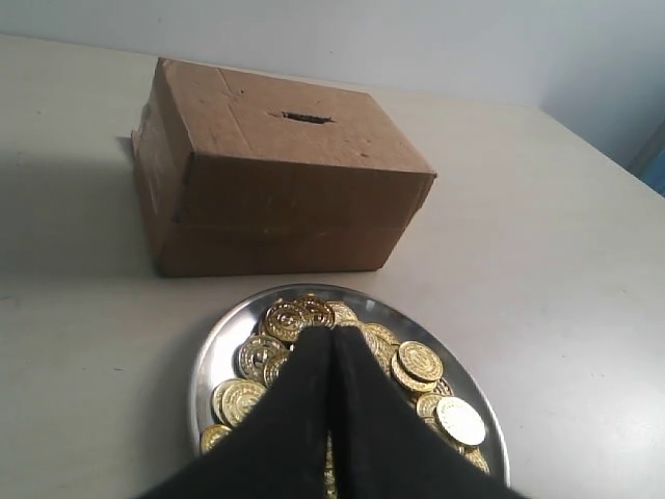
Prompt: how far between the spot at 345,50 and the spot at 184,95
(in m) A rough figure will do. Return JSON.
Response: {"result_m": 0.48}

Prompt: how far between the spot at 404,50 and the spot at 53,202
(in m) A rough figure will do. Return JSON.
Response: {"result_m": 0.62}

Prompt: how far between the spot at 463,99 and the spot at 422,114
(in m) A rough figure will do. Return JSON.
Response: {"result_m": 0.19}

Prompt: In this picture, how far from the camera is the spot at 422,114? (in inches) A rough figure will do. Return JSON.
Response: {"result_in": 32}

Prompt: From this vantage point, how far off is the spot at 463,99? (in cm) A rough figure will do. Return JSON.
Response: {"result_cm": 97}

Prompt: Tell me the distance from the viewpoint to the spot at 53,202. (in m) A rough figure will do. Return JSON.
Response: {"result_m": 0.38}

